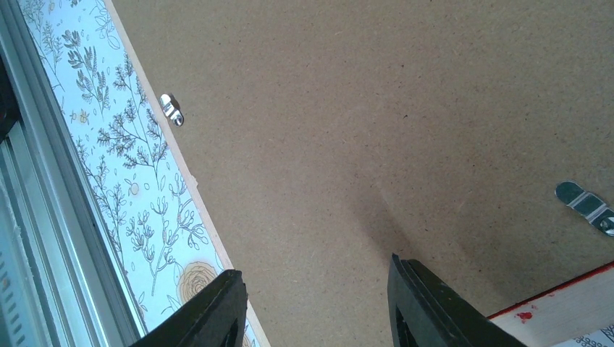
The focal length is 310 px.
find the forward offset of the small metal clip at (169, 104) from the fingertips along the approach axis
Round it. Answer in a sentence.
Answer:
Only counting the approach direction, the small metal clip at (169, 104) is forward of the fingertip plane by 5 inches.
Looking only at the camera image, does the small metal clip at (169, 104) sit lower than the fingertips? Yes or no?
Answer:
No.
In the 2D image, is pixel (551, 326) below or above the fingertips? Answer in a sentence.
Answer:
In the 2D image, pixel (551, 326) is below the fingertips.
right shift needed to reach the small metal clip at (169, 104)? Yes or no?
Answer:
no
